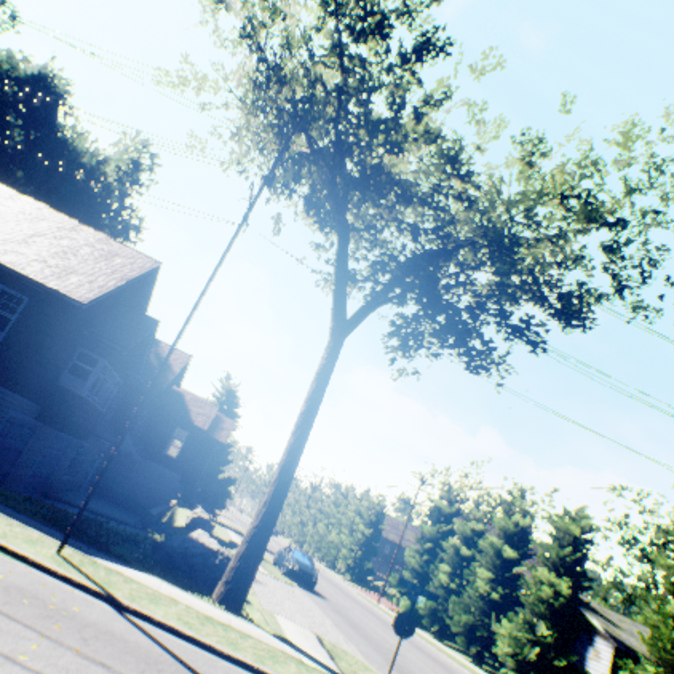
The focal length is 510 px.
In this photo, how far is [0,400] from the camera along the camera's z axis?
14.7 m

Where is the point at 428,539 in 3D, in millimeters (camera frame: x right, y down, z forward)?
(7759, 17803, 45709)

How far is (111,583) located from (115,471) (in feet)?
86.0

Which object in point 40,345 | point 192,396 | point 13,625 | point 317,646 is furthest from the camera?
point 192,396

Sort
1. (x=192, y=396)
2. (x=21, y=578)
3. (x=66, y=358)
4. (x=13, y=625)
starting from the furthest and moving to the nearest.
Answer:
(x=192, y=396) → (x=66, y=358) → (x=21, y=578) → (x=13, y=625)

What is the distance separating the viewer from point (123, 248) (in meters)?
21.8

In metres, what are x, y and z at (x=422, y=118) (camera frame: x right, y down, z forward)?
(2.53, -6.74, 16.42)

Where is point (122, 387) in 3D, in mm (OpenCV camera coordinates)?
(-12309, 2882, 27763)

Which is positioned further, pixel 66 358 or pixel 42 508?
pixel 66 358

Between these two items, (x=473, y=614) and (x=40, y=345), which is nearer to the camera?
(x=40, y=345)

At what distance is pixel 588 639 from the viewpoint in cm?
3133

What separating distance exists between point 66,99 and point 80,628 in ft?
150

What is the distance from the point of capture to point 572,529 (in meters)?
30.9

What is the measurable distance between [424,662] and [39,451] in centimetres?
1828

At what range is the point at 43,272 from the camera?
16351mm

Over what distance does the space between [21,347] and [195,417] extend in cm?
2104

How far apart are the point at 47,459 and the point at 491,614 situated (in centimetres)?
2941

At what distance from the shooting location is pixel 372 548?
6079cm

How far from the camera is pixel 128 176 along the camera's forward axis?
138ft

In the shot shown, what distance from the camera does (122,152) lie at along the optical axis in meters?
42.0

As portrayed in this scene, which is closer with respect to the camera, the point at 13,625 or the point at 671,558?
the point at 13,625

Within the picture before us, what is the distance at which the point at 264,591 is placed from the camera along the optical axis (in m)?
18.8

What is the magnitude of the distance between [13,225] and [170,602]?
15.6 metres
